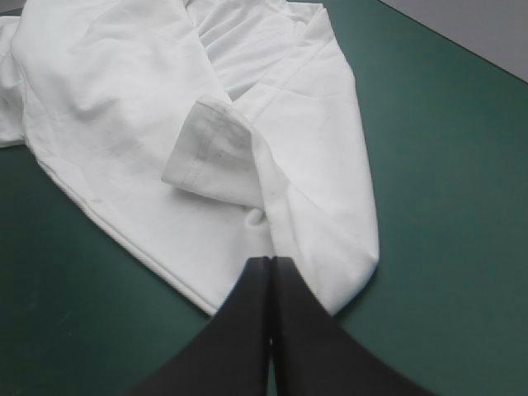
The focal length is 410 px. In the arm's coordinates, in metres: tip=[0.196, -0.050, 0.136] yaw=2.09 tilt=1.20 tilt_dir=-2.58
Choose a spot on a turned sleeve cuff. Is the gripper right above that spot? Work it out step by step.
Turned sleeve cuff: at (206, 148)
Where the gripper would land: (283, 383)
Gap right in the picture ≈ -0.044 m
Gap up in the picture ≈ 0.133 m
Picture right, in the arm's axes = (cos(yaw), sin(yaw)) = (cos(2.09), sin(2.09)) = (-0.496, 0.868)
Picture up, in the arm's axes = (-sin(yaw), cos(yaw)) = (-0.868, -0.496)
Move = gap right × picture right + gap up × picture up = -0.044 × (-0.496, 0.868) + 0.133 × (-0.868, -0.496) = (-0.094, -0.104) m
New position = tip + move = (0.196, -0.050) + (-0.094, -0.104) = (0.102, -0.154) m
Length of the move = √((-0.094)² + (-0.104)²) = 0.140 m
Lined up (within 0.02 m)? 0.140 ≥ 0.02, so no
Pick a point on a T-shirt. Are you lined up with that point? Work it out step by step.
T-shirt: at (166, 106)
Where the gripper would land: (283, 383)
Gap right in the picture ≈ -0.081 m
Gap up in the picture ≈ 0.193 m
Picture right, in the arm's axes = (cos(yaw), sin(yaw)) = (cos(2.09), sin(2.09)) = (-0.496, 0.868)
Picture up, in the arm's axes = (-sin(yaw), cos(yaw)) = (-0.868, -0.496)
Move = gap right × picture right + gap up × picture up = -0.081 × (-0.496, 0.868) + 0.193 × (-0.868, -0.496) = (-0.127, -0.166) m
New position = tip + move = (0.196, -0.050) + (-0.127, -0.166) = (0.069, -0.216) m
Length of the move = √((-0.127)² + (-0.166)²) = 0.209 m
Lined up (within 0.02 m)? 0.209 ≥ 0.02, so no
